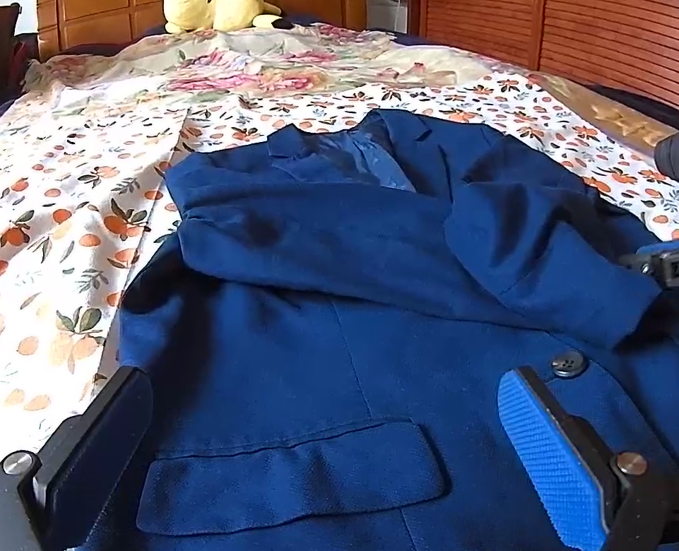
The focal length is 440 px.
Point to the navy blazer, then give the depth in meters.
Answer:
[335, 344], 0.247 meters

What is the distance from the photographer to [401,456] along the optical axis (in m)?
0.177

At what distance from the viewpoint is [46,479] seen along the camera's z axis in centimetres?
6.1

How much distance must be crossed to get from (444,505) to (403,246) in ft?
0.655

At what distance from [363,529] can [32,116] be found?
104.5 centimetres

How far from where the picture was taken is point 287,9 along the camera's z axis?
1608 millimetres

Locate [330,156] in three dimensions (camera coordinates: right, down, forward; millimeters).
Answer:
(-10, -139, 498)

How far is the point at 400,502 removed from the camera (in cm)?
15.8

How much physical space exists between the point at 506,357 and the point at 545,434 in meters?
0.150

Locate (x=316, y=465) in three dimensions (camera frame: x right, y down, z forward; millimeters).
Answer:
(-9, 81, 174)

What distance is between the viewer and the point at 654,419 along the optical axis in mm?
175

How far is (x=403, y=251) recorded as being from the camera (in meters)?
0.314

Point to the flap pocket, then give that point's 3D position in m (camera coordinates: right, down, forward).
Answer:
[293, 474], at (-0.019, 0.084, 0.170)

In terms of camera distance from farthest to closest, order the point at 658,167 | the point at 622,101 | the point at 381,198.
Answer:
the point at 622,101 > the point at 658,167 > the point at 381,198

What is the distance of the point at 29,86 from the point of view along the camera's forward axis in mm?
1032

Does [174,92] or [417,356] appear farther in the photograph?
[174,92]

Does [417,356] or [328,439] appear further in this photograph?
[417,356]

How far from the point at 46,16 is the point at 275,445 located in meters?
1.899

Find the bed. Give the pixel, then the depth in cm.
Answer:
(3, 231), 32.2 cm

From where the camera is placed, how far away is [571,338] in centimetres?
23.4
